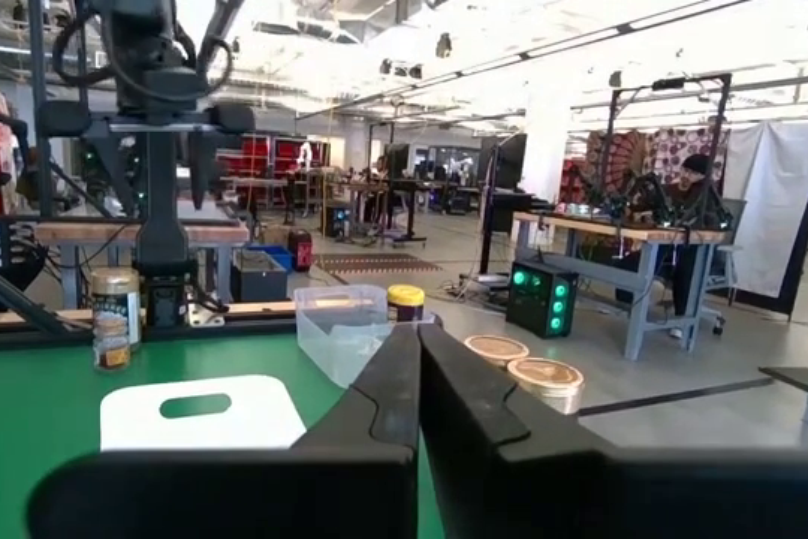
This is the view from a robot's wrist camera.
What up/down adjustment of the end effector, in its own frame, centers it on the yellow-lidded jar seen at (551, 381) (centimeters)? Down 16.1 cm.
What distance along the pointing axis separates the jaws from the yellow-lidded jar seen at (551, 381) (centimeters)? 22.6 cm.
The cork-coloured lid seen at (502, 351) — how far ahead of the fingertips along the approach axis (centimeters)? 28.8 cm.
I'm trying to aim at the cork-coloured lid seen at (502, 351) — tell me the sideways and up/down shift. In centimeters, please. Right 11.6 cm / down 17.0 cm.
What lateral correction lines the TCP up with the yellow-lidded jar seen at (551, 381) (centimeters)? Right 13.7 cm.
